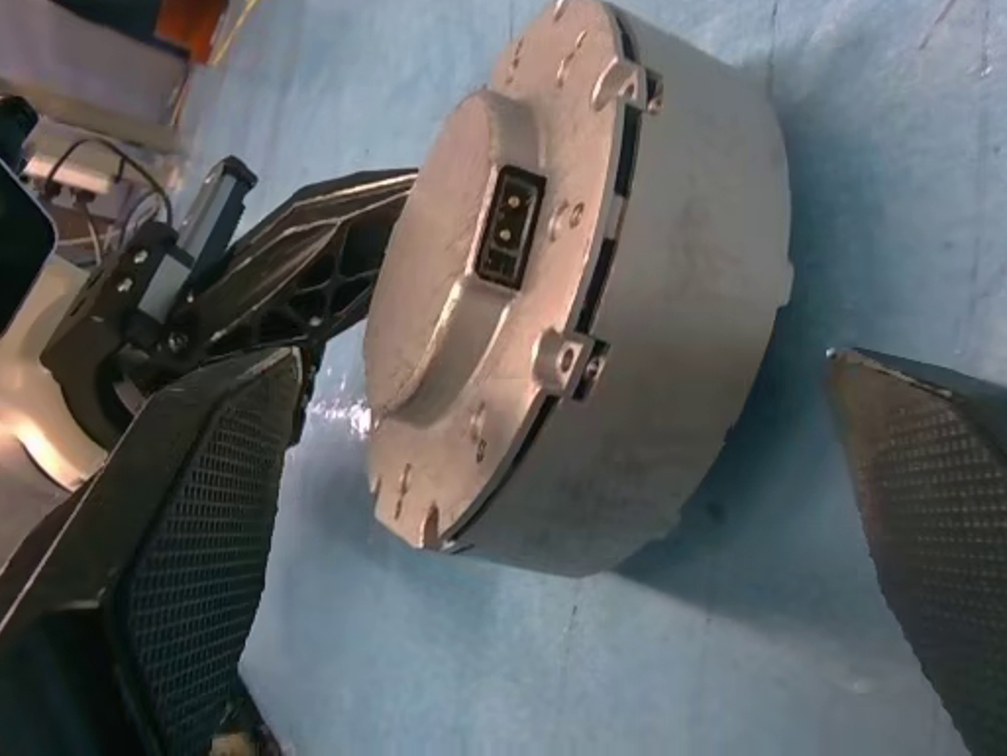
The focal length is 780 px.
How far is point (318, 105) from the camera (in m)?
0.42
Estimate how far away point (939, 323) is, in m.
0.10
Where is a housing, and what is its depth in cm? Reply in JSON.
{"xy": [678, 324], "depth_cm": 9.4}
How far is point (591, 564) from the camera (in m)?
0.11
